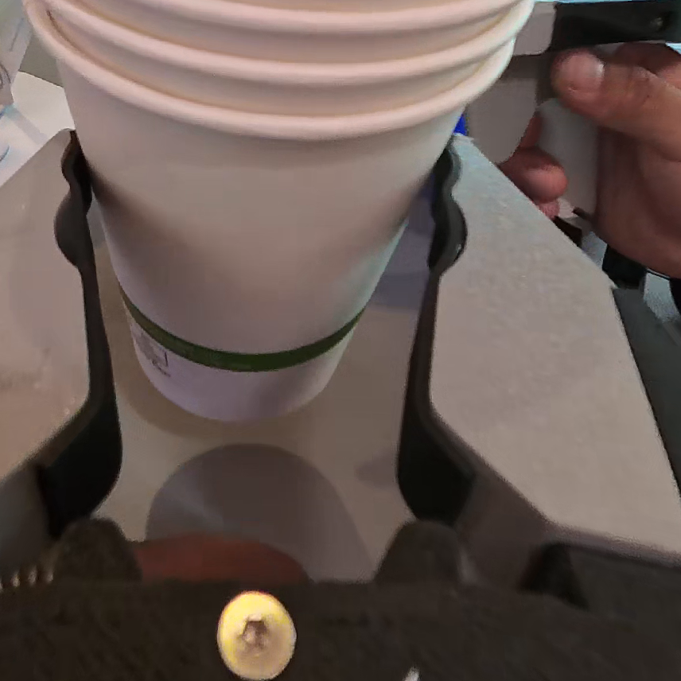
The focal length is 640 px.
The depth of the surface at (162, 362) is 15.1 centimeters.
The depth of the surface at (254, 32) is 7.2 centimeters.
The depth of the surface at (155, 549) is 20.4 centimeters.
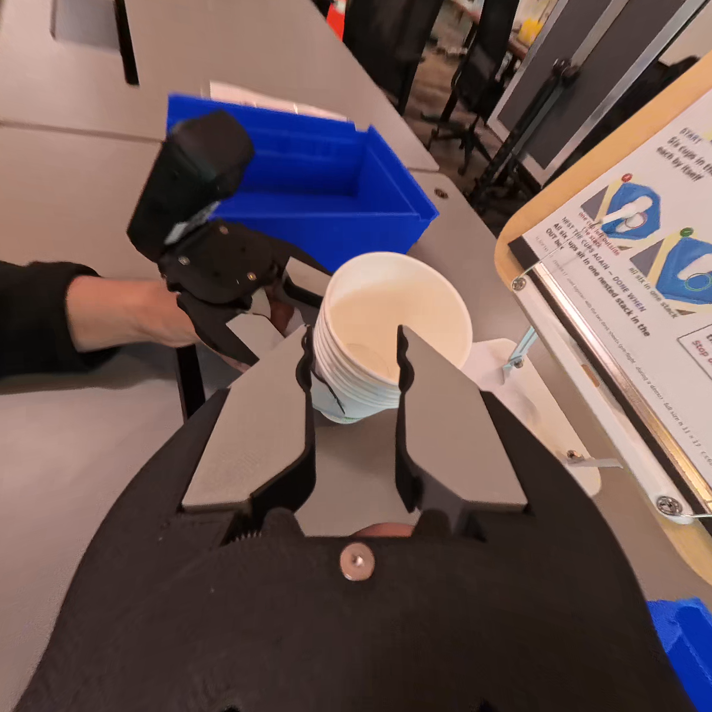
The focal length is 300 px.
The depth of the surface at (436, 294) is 19.2 centimeters.
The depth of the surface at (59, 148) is 38.5 centimeters.
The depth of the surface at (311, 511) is 26.4 centimeters.
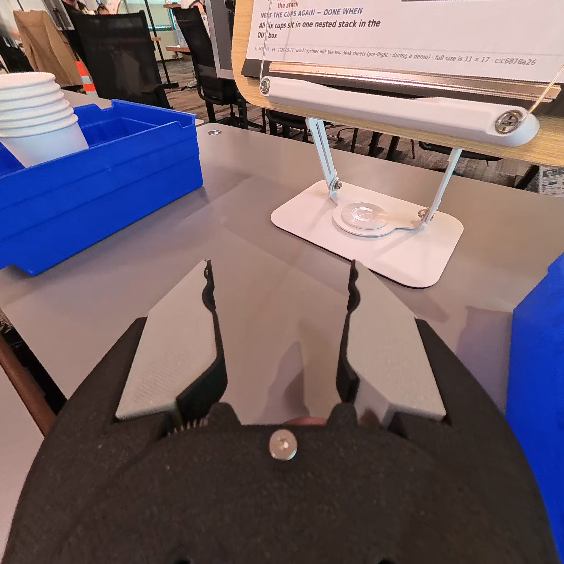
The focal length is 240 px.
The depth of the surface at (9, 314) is 23.6 centimeters.
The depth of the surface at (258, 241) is 30.8 centimeters.
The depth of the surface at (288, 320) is 22.6 centimeters.
